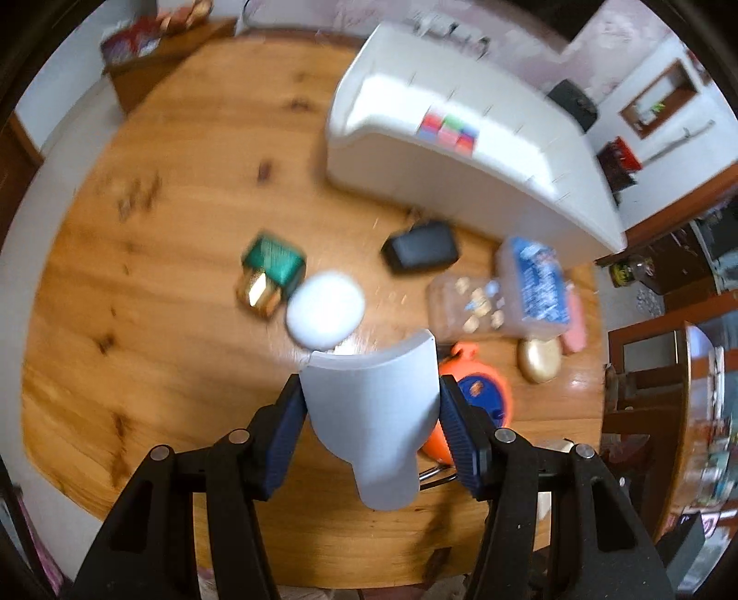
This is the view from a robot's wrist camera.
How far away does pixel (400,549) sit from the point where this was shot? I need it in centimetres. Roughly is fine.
About 17 cm

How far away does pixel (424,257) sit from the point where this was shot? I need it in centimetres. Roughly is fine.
About 21 cm

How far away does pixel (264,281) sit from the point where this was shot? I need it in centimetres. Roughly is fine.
About 18 cm

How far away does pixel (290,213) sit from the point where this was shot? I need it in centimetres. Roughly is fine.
About 22 cm

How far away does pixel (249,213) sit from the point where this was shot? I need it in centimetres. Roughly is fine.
About 21 cm

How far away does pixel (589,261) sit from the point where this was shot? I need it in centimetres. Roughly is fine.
About 26 cm

